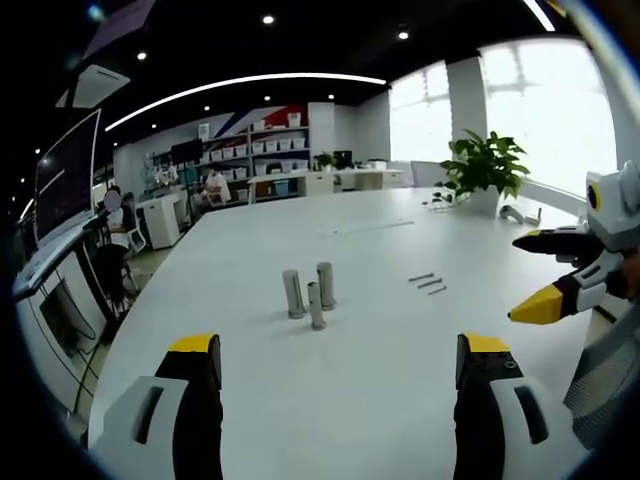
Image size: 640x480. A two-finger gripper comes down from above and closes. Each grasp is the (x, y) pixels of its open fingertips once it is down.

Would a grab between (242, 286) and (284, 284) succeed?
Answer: No

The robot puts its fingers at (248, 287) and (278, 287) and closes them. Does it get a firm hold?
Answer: No

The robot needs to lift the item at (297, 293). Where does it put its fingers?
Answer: [[278, 295], [309, 290]]

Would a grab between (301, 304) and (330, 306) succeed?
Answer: Yes

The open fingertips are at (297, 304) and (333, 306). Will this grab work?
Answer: Yes

